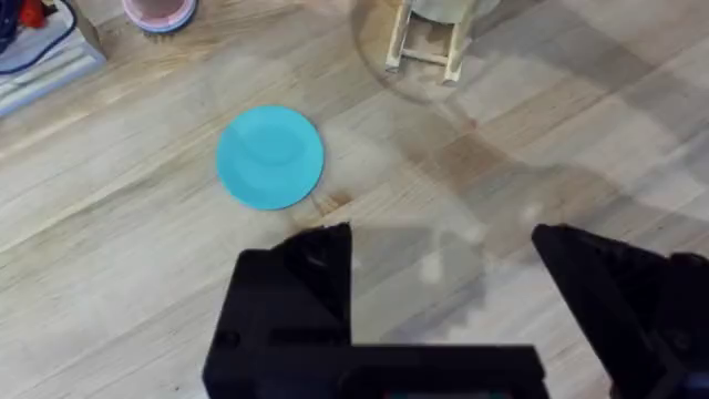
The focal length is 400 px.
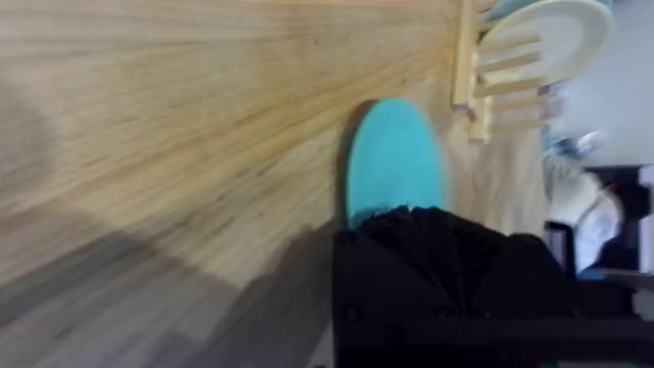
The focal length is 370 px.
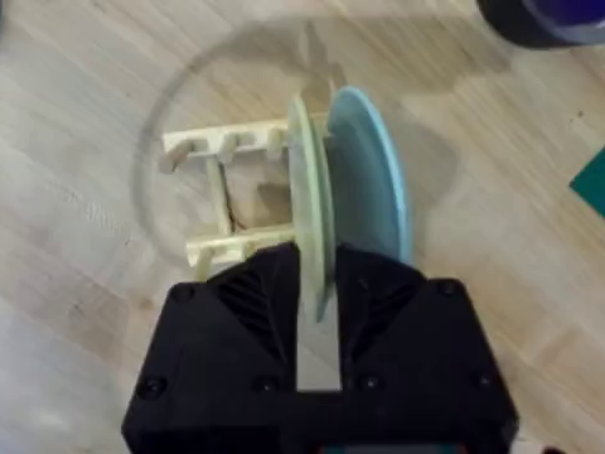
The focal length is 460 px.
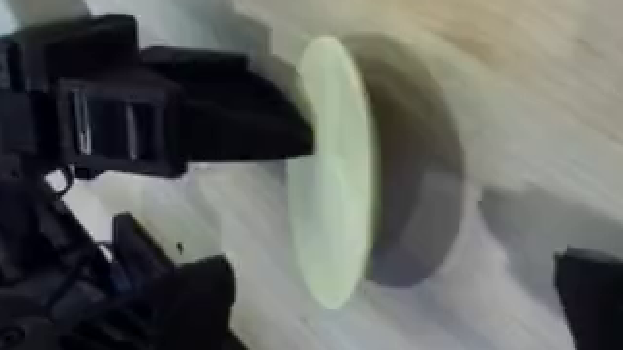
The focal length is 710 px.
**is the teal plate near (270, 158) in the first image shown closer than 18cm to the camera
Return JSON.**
{"answer": false}

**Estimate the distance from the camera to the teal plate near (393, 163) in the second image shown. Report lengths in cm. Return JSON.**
{"answer_cm": 19.9}

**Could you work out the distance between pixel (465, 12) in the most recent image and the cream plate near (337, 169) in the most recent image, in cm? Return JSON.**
{"answer_cm": 8.3}

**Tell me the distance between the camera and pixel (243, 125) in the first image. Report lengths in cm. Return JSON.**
{"answer_cm": 44.0}

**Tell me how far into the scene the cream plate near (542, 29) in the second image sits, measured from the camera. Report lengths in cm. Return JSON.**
{"answer_cm": 34.7}

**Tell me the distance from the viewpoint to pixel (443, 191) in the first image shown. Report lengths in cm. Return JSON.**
{"answer_cm": 44.2}

